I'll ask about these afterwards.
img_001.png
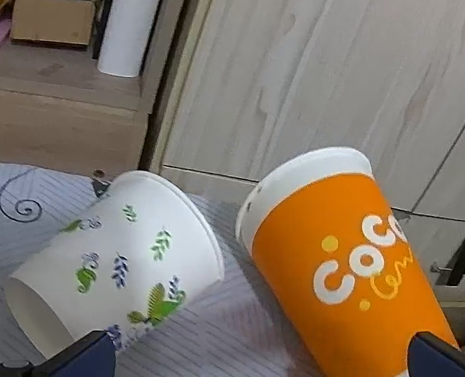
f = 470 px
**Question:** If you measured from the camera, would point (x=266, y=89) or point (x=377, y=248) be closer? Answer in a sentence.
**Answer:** The nearer to the camera, of point (x=266, y=89) and point (x=377, y=248), is point (x=377, y=248).

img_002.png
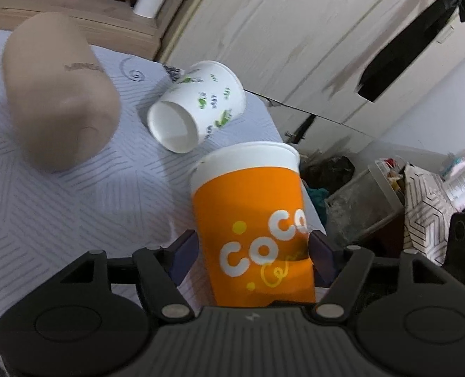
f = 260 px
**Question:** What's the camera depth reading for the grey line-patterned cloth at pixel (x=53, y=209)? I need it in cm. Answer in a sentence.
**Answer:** The depth of the grey line-patterned cloth at pixel (x=53, y=209) is 14.5 centimetres.

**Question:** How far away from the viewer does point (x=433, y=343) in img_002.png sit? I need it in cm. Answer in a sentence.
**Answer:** From the lens, point (x=433, y=343) in img_002.png is about 3.9 centimetres away.

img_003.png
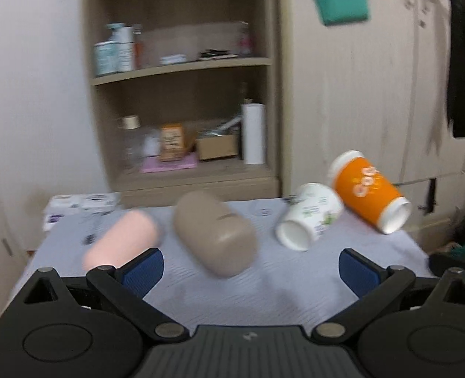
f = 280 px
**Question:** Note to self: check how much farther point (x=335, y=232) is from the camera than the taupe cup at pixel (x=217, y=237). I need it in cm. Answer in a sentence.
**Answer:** From the camera, point (x=335, y=232) is more distant than the taupe cup at pixel (x=217, y=237) by 9.1 centimetres.

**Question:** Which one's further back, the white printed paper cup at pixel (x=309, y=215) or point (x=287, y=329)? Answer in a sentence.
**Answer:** Of the white printed paper cup at pixel (x=309, y=215) and point (x=287, y=329), the camera is farther from the white printed paper cup at pixel (x=309, y=215).

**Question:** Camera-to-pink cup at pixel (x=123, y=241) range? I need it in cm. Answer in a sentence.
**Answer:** The estimated depth of the pink cup at pixel (x=123, y=241) from the camera is 30.8 centimetres.

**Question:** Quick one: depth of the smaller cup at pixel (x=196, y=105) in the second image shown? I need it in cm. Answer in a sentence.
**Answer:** The depth of the smaller cup at pixel (x=196, y=105) in the second image shown is 20.3 centimetres.

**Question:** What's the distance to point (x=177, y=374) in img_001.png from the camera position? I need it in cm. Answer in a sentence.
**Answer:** The distance between the lens and point (x=177, y=374) in img_001.png is 20.8 centimetres.

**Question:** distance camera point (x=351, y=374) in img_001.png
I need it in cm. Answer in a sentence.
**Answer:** The camera depth at point (x=351, y=374) in img_001.png is 19.8 centimetres.

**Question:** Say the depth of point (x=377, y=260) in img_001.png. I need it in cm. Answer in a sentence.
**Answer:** Looking through the camera, point (x=377, y=260) in img_001.png is about 21.1 centimetres away.

